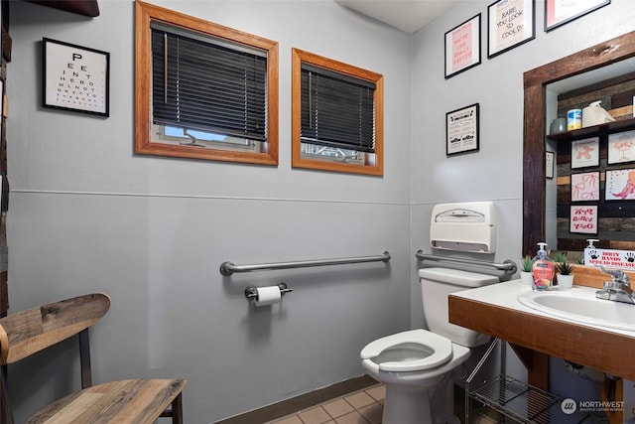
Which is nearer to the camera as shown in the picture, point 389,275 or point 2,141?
point 2,141

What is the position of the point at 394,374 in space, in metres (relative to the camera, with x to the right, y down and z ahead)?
(0.33, 0.70, 1.35)

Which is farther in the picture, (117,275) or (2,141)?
(117,275)

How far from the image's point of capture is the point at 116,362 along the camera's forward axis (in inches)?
54.2

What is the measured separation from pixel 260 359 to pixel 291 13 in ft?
6.36

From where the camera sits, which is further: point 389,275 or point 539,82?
point 389,275

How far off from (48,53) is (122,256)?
87 cm

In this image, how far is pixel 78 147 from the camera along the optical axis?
1.32 metres

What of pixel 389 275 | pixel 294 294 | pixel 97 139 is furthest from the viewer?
pixel 389 275

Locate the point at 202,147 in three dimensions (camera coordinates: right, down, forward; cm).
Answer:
(-58, -33, 158)

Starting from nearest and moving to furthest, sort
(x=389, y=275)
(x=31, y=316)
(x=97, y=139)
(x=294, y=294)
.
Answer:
(x=31, y=316)
(x=97, y=139)
(x=294, y=294)
(x=389, y=275)

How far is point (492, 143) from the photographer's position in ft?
5.67

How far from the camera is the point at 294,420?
171 cm

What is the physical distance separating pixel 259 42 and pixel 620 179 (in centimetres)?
179

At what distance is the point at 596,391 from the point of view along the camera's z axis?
133cm

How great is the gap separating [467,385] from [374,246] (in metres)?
0.92

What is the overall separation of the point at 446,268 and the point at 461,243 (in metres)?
0.20

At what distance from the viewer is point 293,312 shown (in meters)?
1.78

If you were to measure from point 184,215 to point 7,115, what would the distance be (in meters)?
0.74

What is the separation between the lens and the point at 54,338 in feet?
3.72

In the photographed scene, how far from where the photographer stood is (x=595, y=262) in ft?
4.44

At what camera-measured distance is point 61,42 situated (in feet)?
4.18

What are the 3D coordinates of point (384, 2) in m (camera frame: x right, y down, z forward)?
(0.41, -1.28, 1.91)
